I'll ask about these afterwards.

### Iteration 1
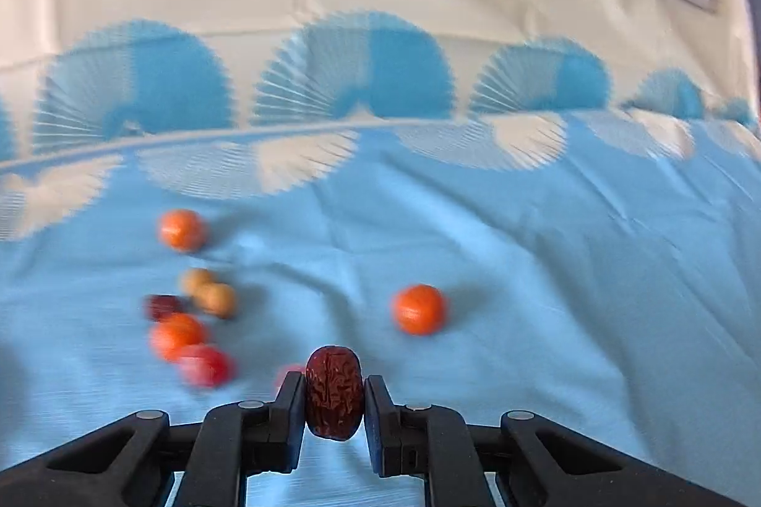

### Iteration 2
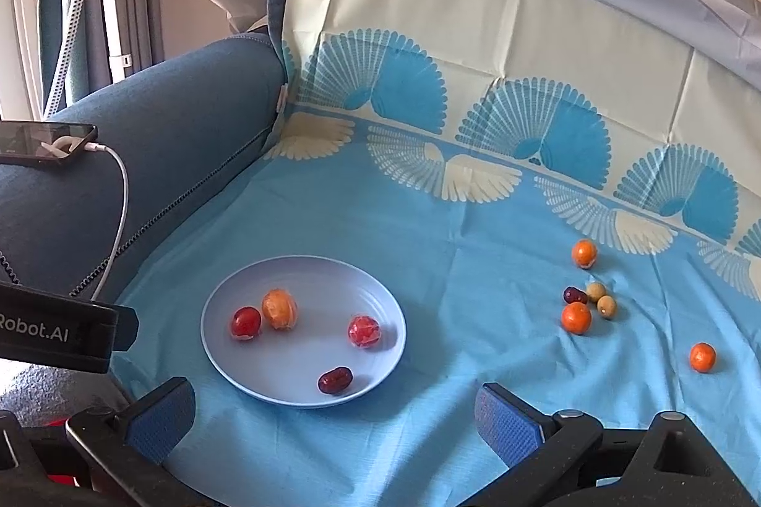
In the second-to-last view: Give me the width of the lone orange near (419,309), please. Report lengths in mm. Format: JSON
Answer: {"answer_mm": 39}
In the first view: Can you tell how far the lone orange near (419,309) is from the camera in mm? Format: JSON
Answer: {"answer_mm": 318}
